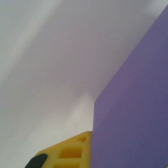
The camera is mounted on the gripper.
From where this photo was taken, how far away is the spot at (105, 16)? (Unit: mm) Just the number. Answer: 204
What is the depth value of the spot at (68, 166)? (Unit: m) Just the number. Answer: 0.059
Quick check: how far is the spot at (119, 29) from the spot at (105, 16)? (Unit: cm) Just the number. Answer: 2.7
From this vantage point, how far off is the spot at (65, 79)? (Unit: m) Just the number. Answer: 0.211
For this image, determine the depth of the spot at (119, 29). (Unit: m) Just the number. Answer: 0.202
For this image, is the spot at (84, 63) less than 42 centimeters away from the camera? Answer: Yes.
